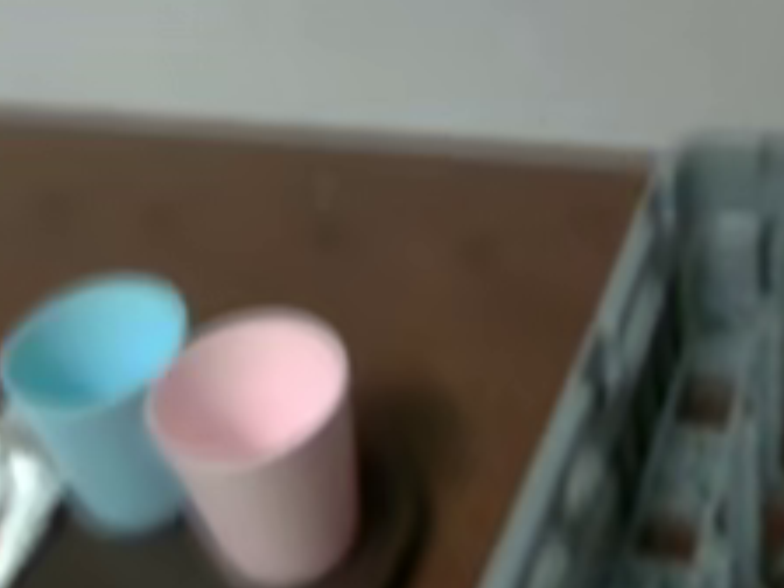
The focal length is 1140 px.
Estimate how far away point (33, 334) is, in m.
0.470
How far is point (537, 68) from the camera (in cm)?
66.2
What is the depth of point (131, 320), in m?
0.479
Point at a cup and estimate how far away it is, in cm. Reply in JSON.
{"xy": [253, 393], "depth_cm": 45.2}
